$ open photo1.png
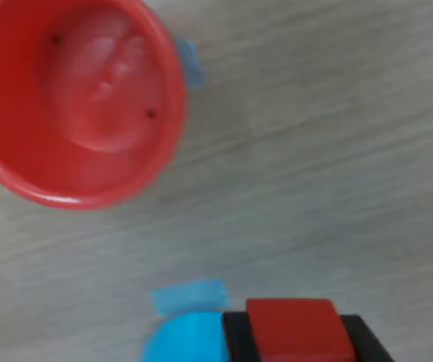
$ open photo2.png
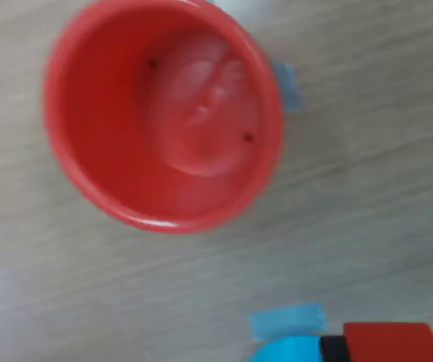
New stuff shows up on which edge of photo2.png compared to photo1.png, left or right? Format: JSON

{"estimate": "left"}

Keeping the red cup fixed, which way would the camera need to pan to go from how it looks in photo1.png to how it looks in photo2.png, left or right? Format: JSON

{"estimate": "left"}

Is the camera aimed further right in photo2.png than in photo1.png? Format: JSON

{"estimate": "no"}

